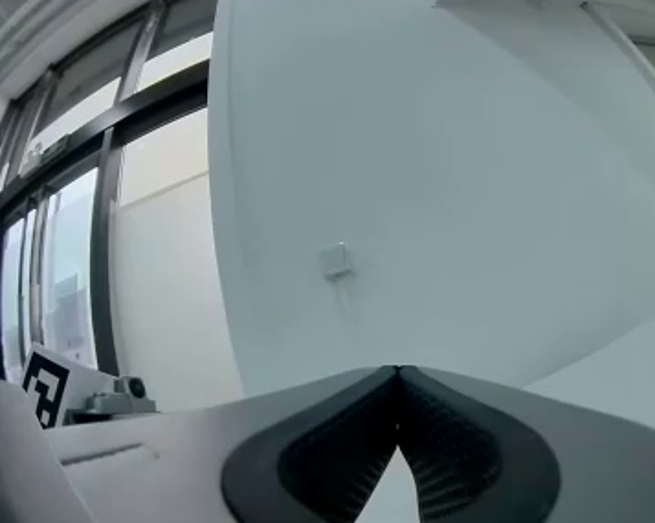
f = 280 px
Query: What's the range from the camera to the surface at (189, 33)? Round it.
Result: Roughly 76 inches.
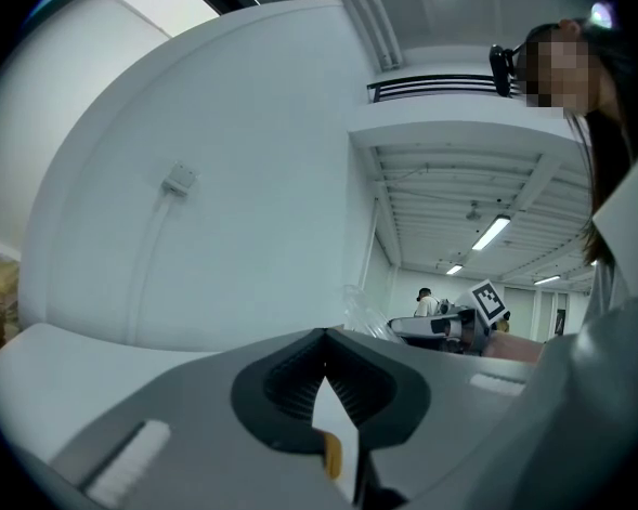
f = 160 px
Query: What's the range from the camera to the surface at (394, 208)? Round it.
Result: Roughly 104 inches.
